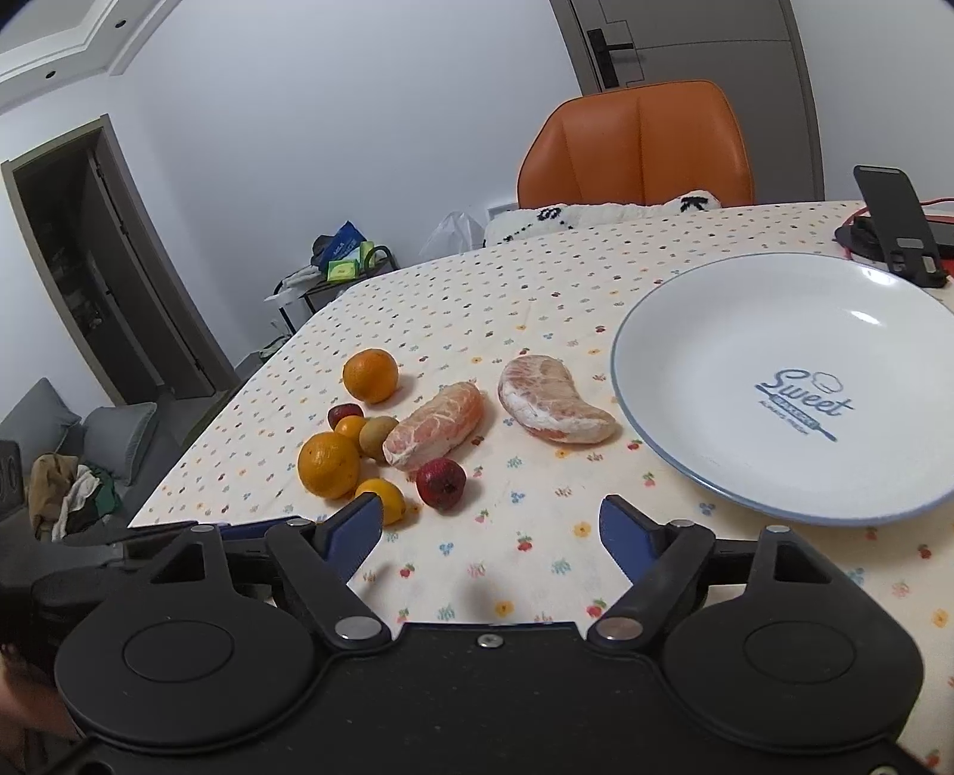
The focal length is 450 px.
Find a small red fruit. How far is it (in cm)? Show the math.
Position in the image: (442, 480)
Opposite edges: (423, 500), (459, 465)
Span in the image = sqrt((459 - 423)^2 + (500 - 465)^2) = 50 px
Physical span ≈ 2.5 cm
Distance = focal length * physical span / span in the image = 450 * 2.5 / 50 = 22.5 cm
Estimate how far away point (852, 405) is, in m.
0.169
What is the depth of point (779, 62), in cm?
100.2
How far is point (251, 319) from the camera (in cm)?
248.6
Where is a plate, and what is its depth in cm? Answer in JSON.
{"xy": [793, 383], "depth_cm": 19.6}
